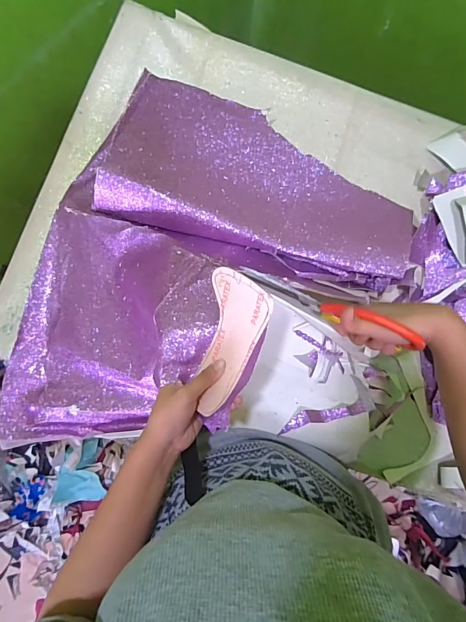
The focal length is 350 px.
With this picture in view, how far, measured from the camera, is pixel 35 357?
51.7 cm

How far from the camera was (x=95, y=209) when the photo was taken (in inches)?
19.77

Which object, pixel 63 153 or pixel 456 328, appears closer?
pixel 456 328

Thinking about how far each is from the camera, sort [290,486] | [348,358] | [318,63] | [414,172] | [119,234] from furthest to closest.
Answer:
[318,63] → [414,172] → [348,358] → [119,234] → [290,486]

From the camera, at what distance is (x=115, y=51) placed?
57.4 cm

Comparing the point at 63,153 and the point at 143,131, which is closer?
the point at 143,131

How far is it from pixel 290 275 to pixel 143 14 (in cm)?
50.3

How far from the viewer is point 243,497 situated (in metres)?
0.326

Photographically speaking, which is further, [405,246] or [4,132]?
[4,132]

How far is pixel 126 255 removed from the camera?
1.627ft

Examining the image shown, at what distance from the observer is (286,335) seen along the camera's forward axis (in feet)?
1.786

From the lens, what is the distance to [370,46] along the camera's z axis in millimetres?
1028

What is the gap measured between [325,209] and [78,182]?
1.234 feet

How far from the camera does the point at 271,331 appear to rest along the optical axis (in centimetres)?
54.0

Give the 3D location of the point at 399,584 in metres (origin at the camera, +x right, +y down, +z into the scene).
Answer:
(0.113, 0.186, 0.241)

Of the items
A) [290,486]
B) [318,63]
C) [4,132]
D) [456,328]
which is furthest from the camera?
[318,63]

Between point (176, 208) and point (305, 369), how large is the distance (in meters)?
0.300

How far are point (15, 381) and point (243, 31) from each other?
4.366 feet

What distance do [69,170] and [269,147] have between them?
1.019 ft

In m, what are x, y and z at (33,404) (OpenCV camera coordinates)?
(-0.287, 0.135, 0.510)

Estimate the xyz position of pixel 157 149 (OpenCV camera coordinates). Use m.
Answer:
(-0.105, -0.226, 0.496)

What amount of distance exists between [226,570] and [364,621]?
0.088m

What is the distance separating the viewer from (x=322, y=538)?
268 millimetres
